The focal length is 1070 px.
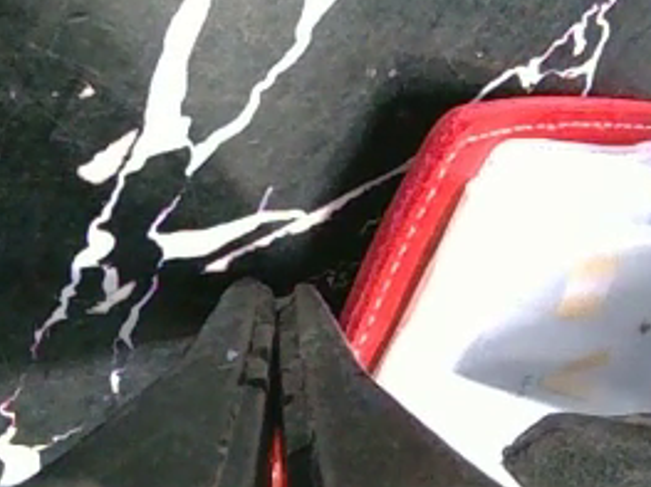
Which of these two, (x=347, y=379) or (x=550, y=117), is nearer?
(x=347, y=379)

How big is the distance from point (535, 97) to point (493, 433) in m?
0.06

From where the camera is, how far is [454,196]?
0.14m

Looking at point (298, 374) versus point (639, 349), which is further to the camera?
point (639, 349)

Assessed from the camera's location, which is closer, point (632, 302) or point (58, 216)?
point (58, 216)

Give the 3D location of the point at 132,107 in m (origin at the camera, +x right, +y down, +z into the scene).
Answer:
(-0.021, -0.015, 0.114)

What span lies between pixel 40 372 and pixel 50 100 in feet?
0.14

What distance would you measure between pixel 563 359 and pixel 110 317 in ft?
0.25

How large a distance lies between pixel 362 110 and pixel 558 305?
0.05 meters

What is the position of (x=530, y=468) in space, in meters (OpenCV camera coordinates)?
(0.029, 0.031, 0.155)

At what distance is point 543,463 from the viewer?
0.15 metres

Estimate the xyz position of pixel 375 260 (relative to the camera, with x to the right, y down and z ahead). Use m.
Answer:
(0.006, 0.002, 0.146)

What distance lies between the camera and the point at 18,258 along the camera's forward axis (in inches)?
4.77

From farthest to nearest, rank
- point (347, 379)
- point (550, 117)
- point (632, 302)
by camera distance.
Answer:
point (632, 302) > point (550, 117) > point (347, 379)

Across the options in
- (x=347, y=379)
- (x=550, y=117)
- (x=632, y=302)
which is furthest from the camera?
(x=632, y=302)

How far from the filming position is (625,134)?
164 millimetres

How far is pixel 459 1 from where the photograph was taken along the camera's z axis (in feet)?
0.43

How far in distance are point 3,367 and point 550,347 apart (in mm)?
84

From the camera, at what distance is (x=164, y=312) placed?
14.2 centimetres

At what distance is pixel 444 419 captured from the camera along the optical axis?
6.67 inches

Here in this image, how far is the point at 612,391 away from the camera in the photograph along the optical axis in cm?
18.5

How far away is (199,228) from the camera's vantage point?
0.440 feet

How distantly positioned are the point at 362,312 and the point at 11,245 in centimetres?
5.1
